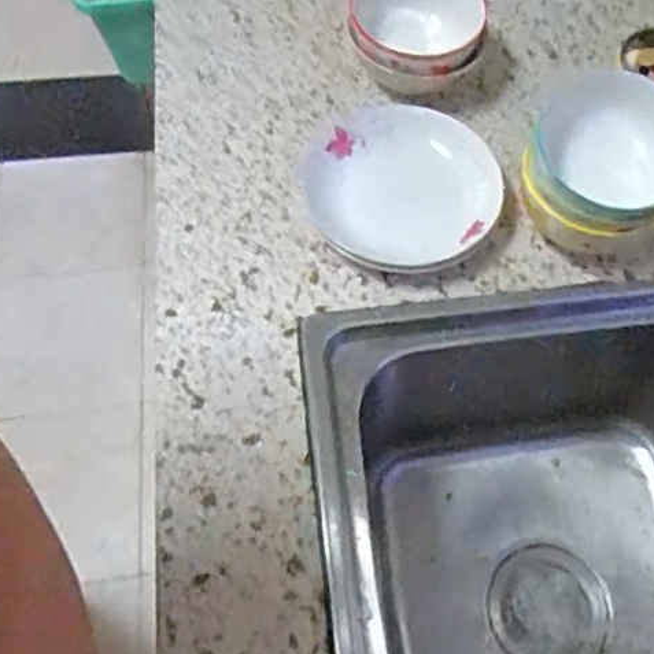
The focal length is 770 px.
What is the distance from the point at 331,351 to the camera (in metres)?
0.61

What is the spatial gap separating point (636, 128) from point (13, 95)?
163.4 cm

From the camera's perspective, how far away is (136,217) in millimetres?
1647

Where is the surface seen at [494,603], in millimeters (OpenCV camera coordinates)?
(155, 253, 721)

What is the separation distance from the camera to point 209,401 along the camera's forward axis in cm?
59.3

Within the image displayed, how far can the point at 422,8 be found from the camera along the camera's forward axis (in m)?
0.74

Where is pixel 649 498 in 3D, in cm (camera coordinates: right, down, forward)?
(31.9, 16.9, 75.6)

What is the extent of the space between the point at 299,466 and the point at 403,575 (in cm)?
22.7

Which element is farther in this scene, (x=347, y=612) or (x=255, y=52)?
(x=255, y=52)

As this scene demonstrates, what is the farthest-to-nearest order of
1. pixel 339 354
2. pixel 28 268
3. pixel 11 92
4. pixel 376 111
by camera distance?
pixel 11 92 → pixel 28 268 → pixel 376 111 → pixel 339 354

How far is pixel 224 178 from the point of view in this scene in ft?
2.26

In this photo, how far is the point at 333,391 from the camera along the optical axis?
1.975 ft

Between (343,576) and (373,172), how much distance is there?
337 mm

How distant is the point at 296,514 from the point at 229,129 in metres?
0.36

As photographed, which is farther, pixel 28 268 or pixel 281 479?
pixel 28 268

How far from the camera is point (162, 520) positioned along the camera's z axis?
21.59 inches

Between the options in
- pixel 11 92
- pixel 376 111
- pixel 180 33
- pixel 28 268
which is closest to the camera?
pixel 376 111

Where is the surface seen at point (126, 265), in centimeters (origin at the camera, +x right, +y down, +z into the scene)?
(-39.9, -12.7, 159.4)

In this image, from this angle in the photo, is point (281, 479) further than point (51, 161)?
No

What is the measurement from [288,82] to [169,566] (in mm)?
457

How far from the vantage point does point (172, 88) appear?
0.74m

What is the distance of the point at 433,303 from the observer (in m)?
0.62

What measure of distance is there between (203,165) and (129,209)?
100.1 centimetres
